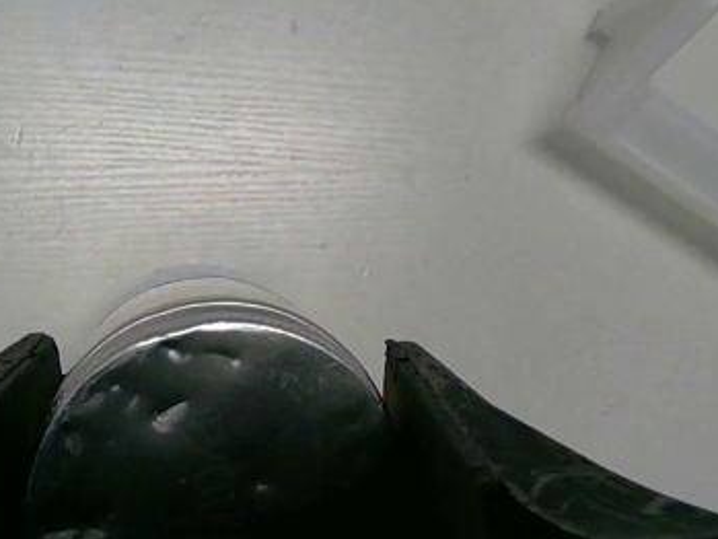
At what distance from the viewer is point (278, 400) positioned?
0.382 feet

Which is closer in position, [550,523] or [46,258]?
[550,523]

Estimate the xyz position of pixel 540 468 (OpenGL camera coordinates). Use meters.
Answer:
(0.019, -0.021, -0.089)

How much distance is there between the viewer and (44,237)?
0.926 feet

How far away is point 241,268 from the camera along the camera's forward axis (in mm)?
302

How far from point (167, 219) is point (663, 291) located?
0.669ft

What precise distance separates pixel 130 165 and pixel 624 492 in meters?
0.24

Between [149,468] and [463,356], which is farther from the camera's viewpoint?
[463,356]

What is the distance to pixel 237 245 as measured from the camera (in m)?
0.30

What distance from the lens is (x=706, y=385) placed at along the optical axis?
35.3 centimetres

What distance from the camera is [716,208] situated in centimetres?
32.5

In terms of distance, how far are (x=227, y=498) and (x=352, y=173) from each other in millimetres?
212

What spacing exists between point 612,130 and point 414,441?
216mm

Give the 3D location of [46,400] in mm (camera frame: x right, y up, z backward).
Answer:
(-52, -22, -130)

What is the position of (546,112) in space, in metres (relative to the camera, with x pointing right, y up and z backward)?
(0.074, 0.063, -0.337)

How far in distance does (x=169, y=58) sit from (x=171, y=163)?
0.04m

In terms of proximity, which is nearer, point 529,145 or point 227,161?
point 227,161

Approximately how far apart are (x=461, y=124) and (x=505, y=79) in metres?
0.03

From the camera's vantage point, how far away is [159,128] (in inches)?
11.60

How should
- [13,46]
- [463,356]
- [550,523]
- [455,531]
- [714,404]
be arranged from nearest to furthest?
[550,523]
[455,531]
[13,46]
[463,356]
[714,404]

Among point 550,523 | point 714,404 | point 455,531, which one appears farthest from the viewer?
point 714,404

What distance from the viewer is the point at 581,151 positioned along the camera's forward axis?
0.34 meters

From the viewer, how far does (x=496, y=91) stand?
1.088ft
